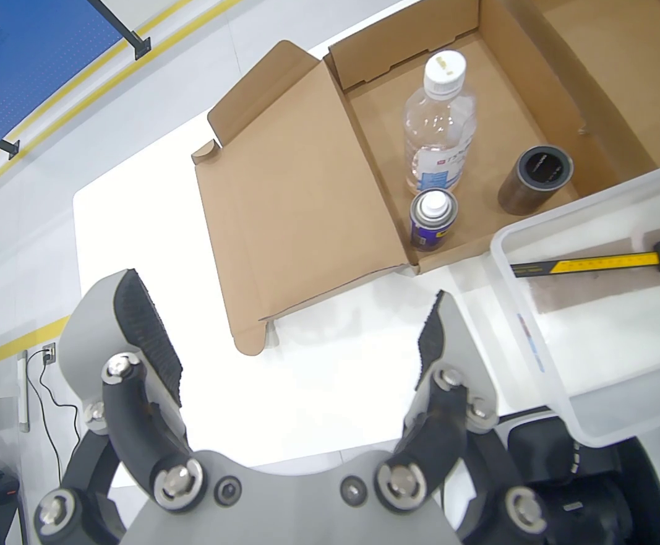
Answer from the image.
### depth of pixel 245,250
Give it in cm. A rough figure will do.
~44 cm.

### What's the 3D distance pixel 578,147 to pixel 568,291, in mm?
~157 mm.

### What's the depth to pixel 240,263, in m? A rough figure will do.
~0.44 m.

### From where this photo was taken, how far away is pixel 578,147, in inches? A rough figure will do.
~13 in.

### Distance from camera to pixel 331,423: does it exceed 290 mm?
Yes.

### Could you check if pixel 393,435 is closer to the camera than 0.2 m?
No.

